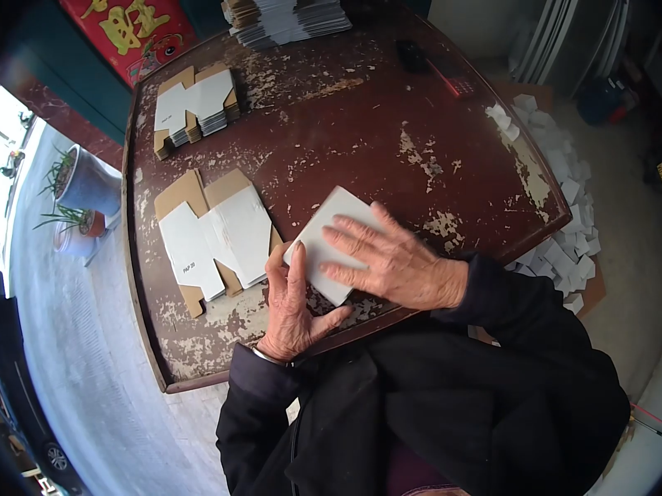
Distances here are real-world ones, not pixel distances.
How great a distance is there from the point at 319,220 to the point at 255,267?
13.8cm

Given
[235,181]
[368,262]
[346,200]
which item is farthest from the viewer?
[235,181]

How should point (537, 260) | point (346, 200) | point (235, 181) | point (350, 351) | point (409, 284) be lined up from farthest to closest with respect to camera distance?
point (537, 260) → point (235, 181) → point (350, 351) → point (346, 200) → point (409, 284)

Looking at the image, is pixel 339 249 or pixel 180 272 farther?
pixel 180 272

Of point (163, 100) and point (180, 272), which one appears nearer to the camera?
point (180, 272)

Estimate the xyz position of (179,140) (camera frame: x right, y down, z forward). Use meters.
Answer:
(-0.319, -0.223, 0.431)

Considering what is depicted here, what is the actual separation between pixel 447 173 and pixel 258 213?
1.061 feet

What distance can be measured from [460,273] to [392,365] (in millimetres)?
132

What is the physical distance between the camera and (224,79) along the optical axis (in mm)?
427

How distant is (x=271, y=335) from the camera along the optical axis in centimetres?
31.3

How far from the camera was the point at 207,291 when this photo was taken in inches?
14.76

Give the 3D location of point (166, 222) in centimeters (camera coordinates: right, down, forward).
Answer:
(-30.9, -4.8, 40.6)

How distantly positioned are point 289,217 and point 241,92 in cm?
32.9

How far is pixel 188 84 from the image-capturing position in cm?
44.0

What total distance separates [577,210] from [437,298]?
1.055 meters

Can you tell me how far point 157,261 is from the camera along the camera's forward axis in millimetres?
400

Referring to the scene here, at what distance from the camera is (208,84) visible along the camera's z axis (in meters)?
0.428

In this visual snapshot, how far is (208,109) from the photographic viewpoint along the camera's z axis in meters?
0.407

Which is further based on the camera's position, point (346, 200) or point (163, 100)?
point (163, 100)

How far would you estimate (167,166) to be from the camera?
438mm

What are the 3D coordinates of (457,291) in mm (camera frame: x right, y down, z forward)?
(132, 47, 242)

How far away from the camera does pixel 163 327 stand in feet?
1.231

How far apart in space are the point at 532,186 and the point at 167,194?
0.722 metres
